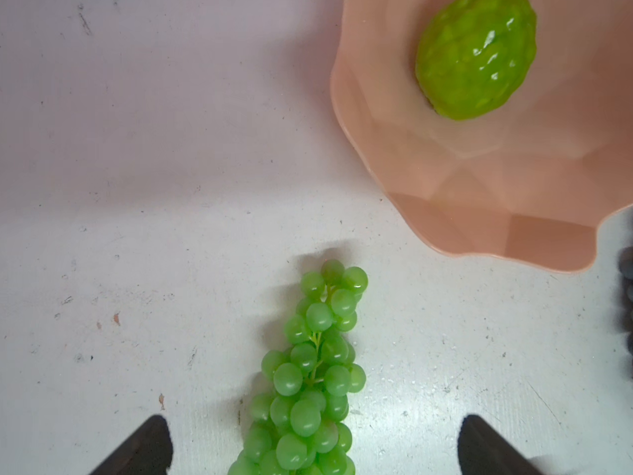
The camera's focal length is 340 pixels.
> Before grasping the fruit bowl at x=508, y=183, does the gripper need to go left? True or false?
false
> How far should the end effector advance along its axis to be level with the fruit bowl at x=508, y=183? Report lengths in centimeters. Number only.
19.0
